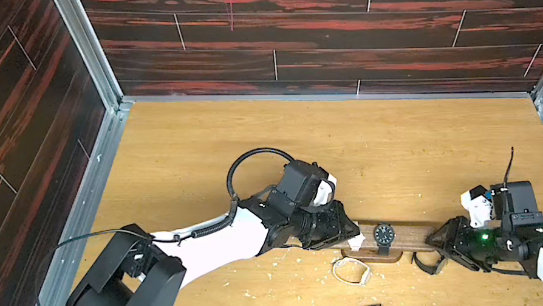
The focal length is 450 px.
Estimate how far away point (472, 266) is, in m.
0.79
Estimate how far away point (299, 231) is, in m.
0.75
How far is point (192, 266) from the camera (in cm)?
51.4
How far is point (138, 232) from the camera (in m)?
0.50
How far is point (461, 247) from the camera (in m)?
0.76
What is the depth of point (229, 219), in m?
0.59
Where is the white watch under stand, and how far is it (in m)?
(366, 277), 0.880 m
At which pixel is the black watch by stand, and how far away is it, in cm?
(415, 258), 92.4 cm
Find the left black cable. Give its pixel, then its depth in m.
(246, 151), 0.865 m
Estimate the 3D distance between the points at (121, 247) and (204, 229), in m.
0.11
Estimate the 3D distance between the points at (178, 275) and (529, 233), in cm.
48.1
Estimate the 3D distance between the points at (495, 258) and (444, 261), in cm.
16.3
